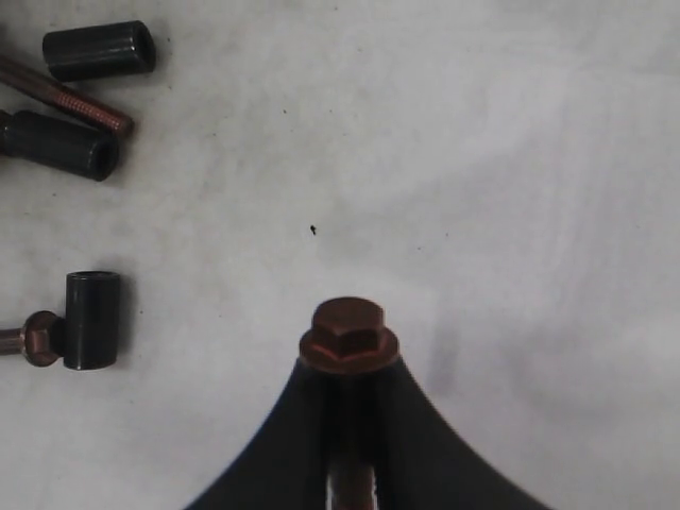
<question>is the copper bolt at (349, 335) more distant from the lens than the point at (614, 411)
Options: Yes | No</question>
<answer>No</answer>
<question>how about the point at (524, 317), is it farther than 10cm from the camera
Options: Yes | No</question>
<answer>Yes</answer>
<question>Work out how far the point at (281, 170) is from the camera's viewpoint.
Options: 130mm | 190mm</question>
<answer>190mm</answer>
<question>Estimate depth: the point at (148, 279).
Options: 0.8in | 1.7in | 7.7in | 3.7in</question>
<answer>7.7in</answer>
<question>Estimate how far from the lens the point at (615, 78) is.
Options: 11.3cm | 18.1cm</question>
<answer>18.1cm</answer>
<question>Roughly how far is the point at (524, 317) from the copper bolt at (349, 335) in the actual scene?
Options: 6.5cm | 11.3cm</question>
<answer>11.3cm</answer>
